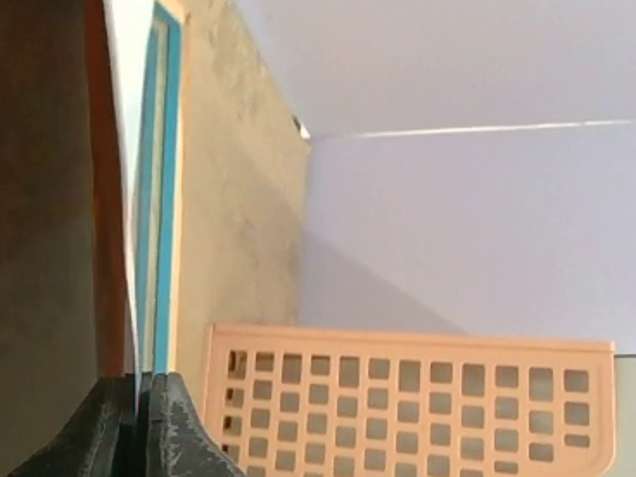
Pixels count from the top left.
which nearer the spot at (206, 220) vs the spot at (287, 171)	The spot at (206, 220)
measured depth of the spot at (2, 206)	0.301 meters
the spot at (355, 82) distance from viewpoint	0.825 meters
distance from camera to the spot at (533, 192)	0.904 meters
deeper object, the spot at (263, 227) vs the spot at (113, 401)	The spot at (263, 227)
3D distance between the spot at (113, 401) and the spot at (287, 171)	0.712 meters
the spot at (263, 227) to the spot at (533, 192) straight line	0.344 meters
